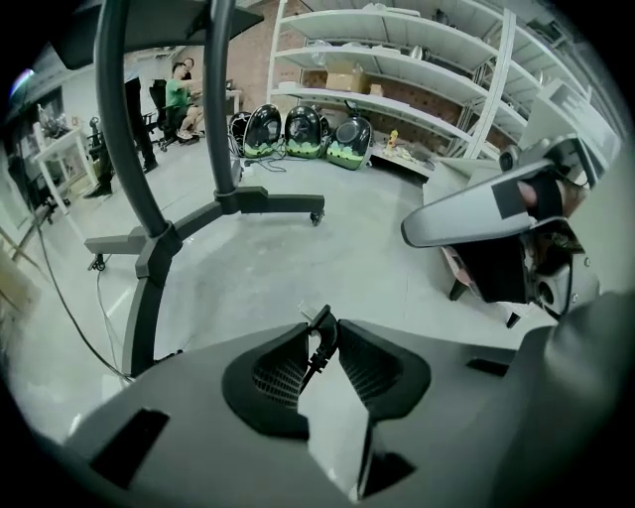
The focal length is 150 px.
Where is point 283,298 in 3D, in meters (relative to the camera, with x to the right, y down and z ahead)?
(-0.085, 0.106, 0.332)

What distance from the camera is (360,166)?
110.3 centimetres

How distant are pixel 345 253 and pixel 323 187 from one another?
48.9cm

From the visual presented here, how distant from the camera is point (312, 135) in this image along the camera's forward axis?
98.2cm

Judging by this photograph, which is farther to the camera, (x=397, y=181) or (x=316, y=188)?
(x=397, y=181)

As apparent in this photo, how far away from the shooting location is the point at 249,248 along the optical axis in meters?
0.41

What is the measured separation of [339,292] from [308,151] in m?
1.16

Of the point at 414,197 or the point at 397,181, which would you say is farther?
the point at 397,181

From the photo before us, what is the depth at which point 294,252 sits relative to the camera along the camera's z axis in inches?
16.91

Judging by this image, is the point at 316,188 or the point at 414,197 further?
the point at 414,197

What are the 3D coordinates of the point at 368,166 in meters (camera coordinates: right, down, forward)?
(0.471, -0.844, 1.320)

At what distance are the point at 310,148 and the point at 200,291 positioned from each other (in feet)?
3.96

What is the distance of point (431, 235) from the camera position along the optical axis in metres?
0.09

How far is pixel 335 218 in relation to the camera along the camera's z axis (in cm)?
58.2

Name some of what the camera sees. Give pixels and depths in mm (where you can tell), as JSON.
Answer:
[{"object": "black metal screen stand", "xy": [152, 250]}, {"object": "thin black rubber-sheathed cable", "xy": [317, 359]}, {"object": "smooth pale grey concrete floor", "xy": [356, 248], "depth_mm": 482}]

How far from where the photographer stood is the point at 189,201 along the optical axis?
20.87 inches

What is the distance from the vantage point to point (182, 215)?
46.4cm

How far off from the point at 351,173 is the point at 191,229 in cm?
108.4
